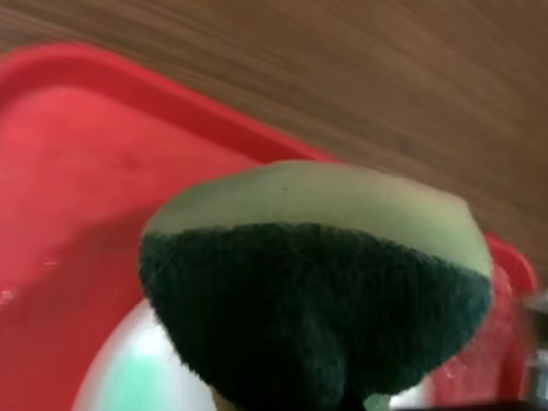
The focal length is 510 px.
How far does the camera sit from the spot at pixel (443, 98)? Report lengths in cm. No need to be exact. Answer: Maybe 36 centimetres.
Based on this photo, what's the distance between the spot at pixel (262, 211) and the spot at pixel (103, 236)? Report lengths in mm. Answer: Just about 165 millimetres.
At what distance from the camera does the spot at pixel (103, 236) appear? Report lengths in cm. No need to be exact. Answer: Approximately 23 centimetres.
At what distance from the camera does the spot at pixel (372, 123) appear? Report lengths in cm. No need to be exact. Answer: Roughly 32 centimetres.
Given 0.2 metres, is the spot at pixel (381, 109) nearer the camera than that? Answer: Nope
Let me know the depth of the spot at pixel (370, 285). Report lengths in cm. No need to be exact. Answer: Roughly 8 centimetres.
